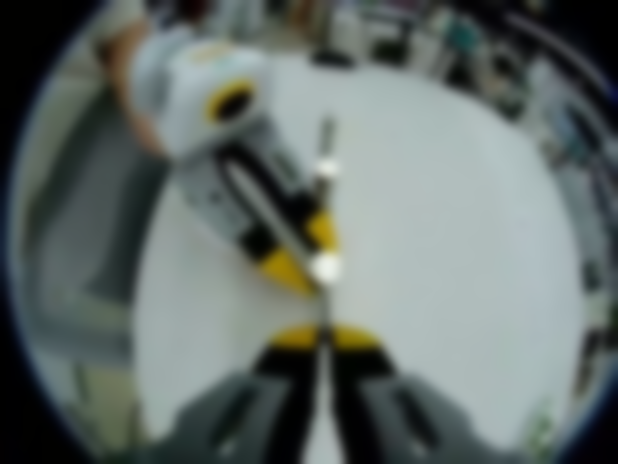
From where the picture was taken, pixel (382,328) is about 7 inches away.
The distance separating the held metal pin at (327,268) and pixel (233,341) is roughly 5 inches.
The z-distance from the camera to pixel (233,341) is 6 inches.
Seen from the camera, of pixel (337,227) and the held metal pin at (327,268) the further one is pixel (337,227).
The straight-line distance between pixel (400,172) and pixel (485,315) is 8 inches.
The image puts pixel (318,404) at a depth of 5 inches.
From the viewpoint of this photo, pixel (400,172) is 9 inches away.
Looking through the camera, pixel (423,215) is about 9 inches away.
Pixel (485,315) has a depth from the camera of 7 inches.
